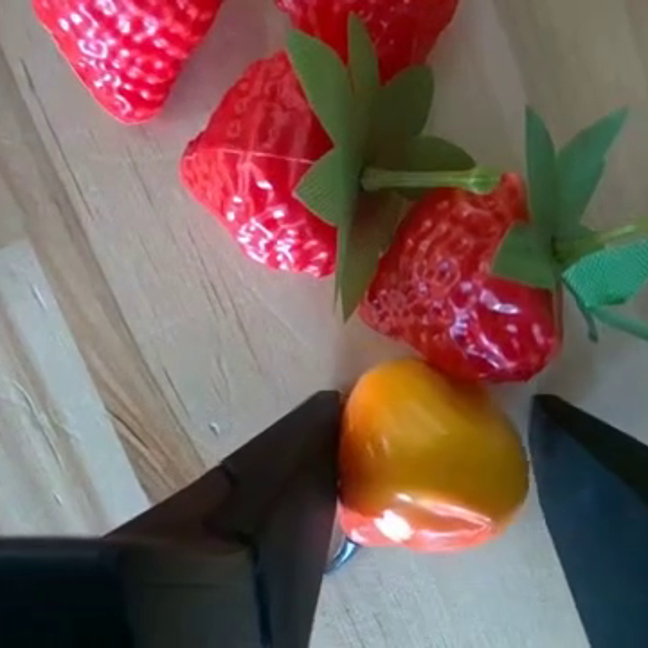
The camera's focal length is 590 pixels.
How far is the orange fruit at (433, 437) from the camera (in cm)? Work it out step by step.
Real size ≈ 2.9 cm
Endpoints: (433, 369), (433, 551)
Size in the image = 551 − 369 = 182 px
Depth = focal length × real size ÷ size in the image = 590 × 2.9 ÷ 182 = 9.4 cm
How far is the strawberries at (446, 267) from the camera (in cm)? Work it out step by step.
Real size ≈ 2.8 cm
Endpoints: (425, 197), (480, 378)
Size in the image = √((480 − 425)² + (378 − 197)²) = 189 px
Depth = focal length × real size ÷ size in the image = 590 × 2.8 ÷ 189 = 8.7 cm
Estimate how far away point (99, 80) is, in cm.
9.1
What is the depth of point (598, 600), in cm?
7.9
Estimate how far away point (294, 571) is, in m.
0.073
